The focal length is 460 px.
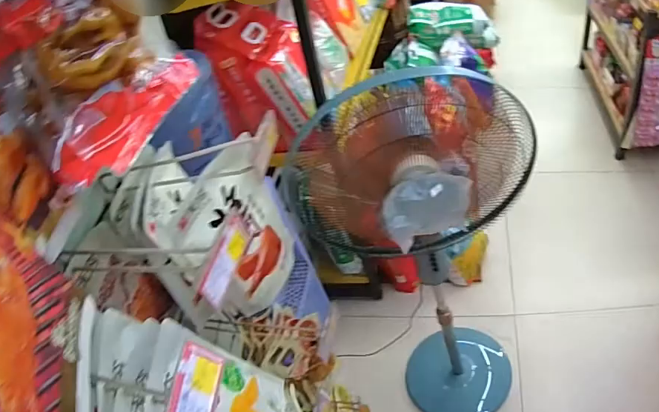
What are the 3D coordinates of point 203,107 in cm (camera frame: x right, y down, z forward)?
(-27.4, -19.7, 92.2)

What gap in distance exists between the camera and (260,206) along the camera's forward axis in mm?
700

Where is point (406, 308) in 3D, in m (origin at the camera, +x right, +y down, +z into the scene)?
(0.274, 0.381, 1.656)

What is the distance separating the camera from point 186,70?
470mm

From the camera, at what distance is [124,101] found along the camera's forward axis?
1.348 ft

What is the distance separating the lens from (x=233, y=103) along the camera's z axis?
4.008ft

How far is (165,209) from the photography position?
621mm

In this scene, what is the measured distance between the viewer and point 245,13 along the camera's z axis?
125.8cm

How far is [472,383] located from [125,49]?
1517 mm

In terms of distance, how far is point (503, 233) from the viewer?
6.224 feet

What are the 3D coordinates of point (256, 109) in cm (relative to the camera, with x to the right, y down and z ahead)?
(-20.9, -25.3, 121.6)

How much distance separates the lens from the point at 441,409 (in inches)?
54.66

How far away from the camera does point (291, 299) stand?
4.559 ft
